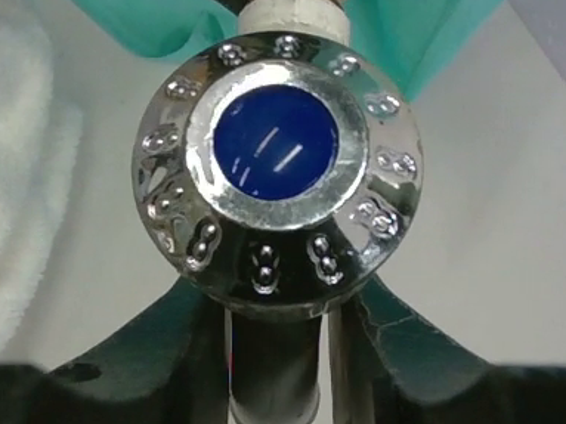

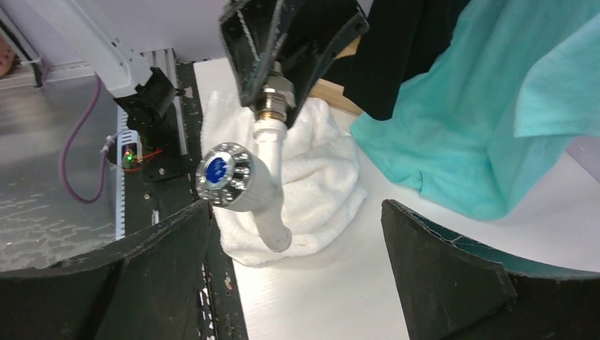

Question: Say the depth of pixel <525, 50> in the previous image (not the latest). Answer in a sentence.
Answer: Pixel <525, 50> in the previous image (not the latest) sits 0.62 m from the camera.

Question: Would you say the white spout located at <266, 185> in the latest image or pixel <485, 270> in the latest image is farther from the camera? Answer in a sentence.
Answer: Of the white spout located at <266, 185> in the latest image and pixel <485, 270> in the latest image, the camera is farther from the white spout located at <266, 185> in the latest image.

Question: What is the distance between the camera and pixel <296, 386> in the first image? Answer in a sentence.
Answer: Pixel <296, 386> in the first image is at a depth of 0.12 m.

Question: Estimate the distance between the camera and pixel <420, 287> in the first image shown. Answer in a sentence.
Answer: The range from the camera to pixel <420, 287> in the first image shown is 0.46 m.

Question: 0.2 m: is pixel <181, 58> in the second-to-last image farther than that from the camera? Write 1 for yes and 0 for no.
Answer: 1

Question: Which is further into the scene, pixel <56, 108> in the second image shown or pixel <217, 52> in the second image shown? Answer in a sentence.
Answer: When pixel <56, 108> in the second image shown and pixel <217, 52> in the second image shown are compared by camera distance, the farther is pixel <217, 52> in the second image shown.

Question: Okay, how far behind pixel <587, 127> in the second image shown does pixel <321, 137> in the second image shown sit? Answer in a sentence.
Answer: The extra depth of pixel <321, 137> in the second image shown over pixel <587, 127> in the second image shown is 0.26 m.

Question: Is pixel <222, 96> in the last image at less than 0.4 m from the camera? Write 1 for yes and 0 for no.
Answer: 0

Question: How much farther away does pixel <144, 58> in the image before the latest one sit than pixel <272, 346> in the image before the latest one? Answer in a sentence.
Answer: With pixel <272, 346> in the image before the latest one set to zero depth, pixel <144, 58> in the image before the latest one sits at 0.28 m.

